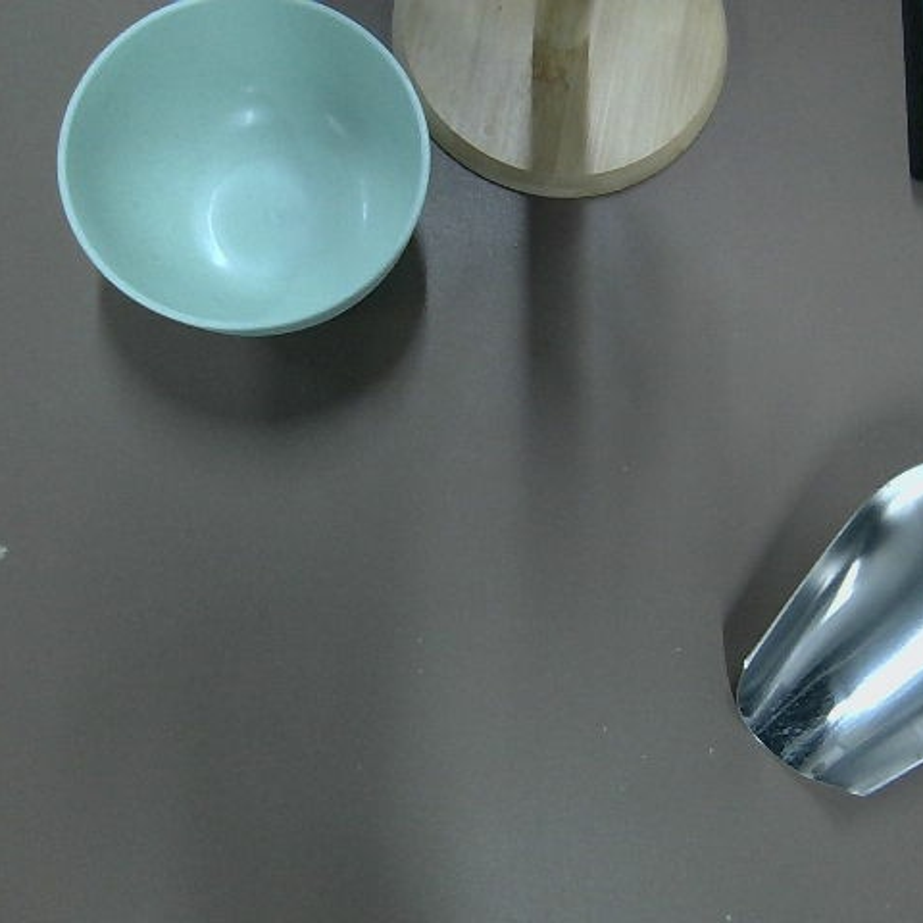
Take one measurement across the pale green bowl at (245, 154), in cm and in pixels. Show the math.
Physical size ≈ 13.3 cm
Edges: (58, 167), (427, 167)
Size in the image = 427 - 58 = 369 px
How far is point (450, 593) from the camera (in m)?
0.363
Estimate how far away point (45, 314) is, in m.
0.369
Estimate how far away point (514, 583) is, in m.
0.365
